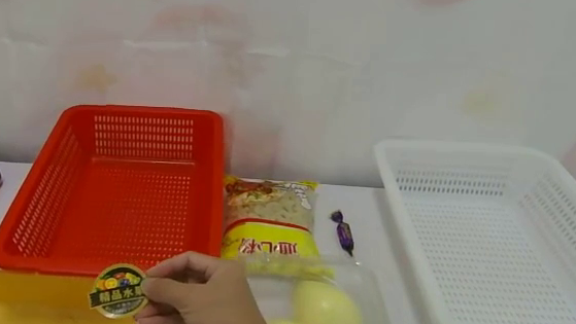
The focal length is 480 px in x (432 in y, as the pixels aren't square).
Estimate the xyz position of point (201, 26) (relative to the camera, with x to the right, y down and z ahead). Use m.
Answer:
(-0.132, -0.231, 0.717)

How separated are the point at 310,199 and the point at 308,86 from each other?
0.192 meters

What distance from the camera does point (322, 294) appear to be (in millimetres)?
622

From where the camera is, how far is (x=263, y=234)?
2.285ft

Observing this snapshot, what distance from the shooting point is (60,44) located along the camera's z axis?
0.693 metres

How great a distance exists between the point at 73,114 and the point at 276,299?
1.473 feet

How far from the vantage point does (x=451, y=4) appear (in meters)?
0.672

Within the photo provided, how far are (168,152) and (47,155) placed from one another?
0.223 m

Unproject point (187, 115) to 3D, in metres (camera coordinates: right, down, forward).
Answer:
(-0.171, -0.086, 0.809)

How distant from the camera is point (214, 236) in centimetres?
60.2

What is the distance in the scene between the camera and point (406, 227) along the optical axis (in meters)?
0.684

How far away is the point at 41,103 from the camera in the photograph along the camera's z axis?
77.5 centimetres

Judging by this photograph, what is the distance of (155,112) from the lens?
2.629ft

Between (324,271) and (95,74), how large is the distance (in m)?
0.479

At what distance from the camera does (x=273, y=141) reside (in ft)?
2.790

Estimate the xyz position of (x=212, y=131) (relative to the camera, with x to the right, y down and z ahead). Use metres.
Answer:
(-0.122, -0.054, 0.785)
